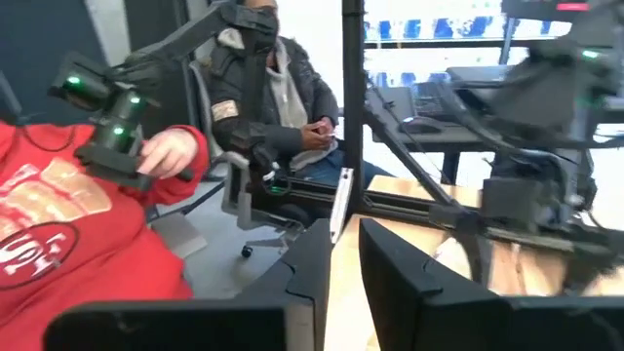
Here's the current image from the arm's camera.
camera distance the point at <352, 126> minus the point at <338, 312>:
0.130 m
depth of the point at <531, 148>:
0.277 m
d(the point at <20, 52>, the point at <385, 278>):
2.007 m
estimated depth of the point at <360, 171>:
0.632 m
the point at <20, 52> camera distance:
1.419 m
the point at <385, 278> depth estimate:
0.075 m
